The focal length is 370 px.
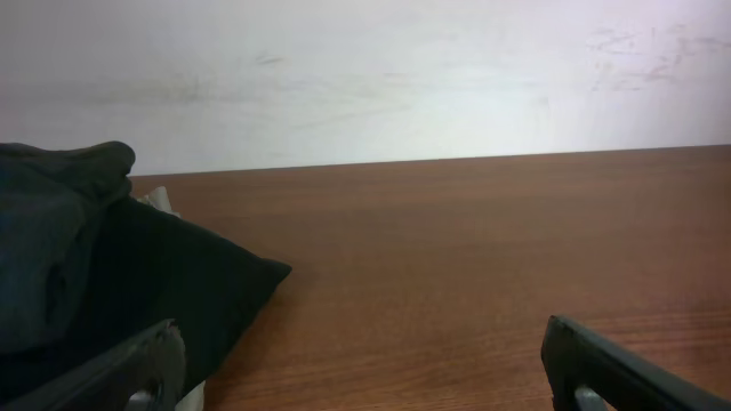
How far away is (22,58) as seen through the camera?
0.49 metres

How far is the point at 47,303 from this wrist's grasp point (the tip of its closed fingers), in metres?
0.21

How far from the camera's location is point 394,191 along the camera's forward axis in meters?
0.55

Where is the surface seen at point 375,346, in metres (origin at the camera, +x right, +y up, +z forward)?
(0.006, -0.115, 0.303)

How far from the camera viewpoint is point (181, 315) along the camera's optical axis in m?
0.24

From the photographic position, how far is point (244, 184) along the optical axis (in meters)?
0.56

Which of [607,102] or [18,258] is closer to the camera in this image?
[18,258]

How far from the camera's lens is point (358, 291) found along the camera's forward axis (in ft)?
1.18

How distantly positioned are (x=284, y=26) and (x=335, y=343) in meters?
0.44

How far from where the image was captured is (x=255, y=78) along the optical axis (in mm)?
550

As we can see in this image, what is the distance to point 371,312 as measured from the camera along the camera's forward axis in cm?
33.8

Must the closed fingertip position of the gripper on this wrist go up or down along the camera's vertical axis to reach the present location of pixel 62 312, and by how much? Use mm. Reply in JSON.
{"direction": "down", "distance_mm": 27}

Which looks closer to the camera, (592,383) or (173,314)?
(592,383)

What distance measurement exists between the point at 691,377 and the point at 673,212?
0.30 meters

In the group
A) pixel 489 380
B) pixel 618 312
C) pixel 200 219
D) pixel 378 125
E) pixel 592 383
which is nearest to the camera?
pixel 592 383

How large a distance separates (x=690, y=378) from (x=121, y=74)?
0.71 meters

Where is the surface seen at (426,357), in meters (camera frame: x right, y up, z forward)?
(0.047, -0.121, 0.295)

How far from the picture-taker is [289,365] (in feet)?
0.94

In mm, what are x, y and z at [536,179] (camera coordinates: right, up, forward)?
(268, 42, 587)

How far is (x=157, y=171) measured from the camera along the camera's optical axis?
59.2cm

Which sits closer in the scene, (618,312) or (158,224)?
(158,224)

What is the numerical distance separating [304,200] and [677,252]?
459 mm

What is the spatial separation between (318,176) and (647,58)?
599 millimetres

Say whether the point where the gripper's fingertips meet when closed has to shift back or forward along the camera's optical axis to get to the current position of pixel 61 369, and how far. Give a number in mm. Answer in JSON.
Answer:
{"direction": "forward", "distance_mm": 101}

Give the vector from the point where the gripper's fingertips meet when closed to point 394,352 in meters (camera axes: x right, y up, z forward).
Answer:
(0.023, -0.084, 0.204)

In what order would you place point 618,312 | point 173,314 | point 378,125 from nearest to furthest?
point 173,314, point 618,312, point 378,125

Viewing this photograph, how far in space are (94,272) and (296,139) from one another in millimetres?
394
